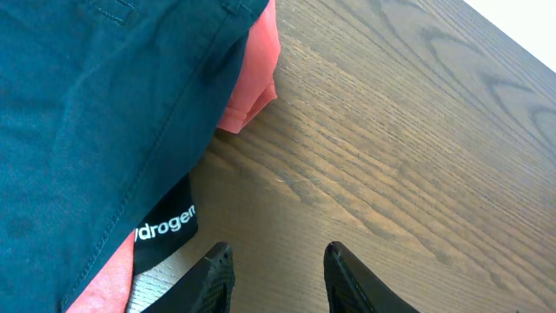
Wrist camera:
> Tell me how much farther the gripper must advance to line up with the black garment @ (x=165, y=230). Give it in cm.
6.5 centimeters.
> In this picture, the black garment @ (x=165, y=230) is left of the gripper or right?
Left.
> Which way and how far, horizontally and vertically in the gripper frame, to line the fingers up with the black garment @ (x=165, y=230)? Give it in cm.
7.0 centimeters left, 4.5 centimeters down.
